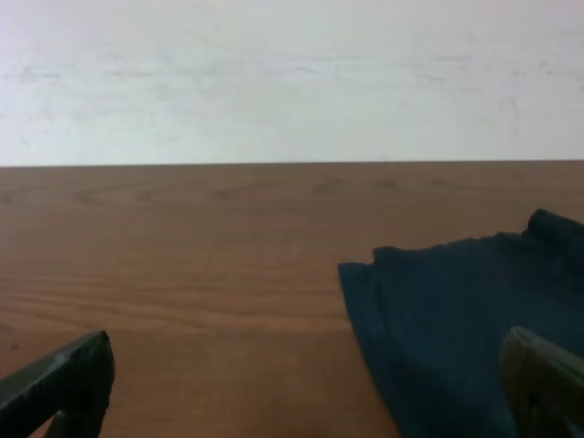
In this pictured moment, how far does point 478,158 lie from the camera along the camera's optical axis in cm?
58.8

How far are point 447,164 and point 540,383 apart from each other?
21.78 inches

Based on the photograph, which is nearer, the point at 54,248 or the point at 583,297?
the point at 583,297

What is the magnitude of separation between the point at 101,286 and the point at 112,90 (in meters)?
0.322

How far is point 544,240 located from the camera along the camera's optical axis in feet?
1.292

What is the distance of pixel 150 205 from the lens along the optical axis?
516 millimetres

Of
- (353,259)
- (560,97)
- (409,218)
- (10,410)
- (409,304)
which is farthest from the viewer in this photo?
(560,97)

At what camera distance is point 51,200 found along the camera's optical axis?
1.775 ft

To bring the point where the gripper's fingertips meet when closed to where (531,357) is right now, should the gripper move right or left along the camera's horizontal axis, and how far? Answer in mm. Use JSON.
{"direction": "right", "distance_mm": 47}

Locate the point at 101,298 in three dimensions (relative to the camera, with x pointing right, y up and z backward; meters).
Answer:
(-0.175, -0.073, -0.367)

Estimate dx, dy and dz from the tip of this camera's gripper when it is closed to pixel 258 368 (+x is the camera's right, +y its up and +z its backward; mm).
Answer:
(-27, -76, -199)

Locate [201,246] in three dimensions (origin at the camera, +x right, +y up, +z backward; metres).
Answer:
(-0.098, -0.030, -0.432)

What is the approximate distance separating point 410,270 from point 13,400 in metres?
0.345

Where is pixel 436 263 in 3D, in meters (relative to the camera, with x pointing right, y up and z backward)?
(0.140, -0.043, -0.379)

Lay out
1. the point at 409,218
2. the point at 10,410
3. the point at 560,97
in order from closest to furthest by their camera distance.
the point at 10,410 → the point at 409,218 → the point at 560,97

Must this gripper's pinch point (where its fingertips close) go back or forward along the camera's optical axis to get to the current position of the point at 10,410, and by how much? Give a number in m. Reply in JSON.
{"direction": "back", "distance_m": 0.028}

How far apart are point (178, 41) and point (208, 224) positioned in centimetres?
25.9

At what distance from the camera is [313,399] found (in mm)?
269

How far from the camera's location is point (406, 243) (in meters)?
0.418

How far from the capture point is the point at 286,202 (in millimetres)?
507

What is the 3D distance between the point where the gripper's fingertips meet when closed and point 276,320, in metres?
0.244

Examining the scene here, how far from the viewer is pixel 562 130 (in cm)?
55.8

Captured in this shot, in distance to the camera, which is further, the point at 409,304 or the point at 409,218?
the point at 409,218

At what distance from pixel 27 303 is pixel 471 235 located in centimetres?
44.7

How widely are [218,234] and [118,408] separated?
0.216 metres

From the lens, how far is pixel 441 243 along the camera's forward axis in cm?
41.5
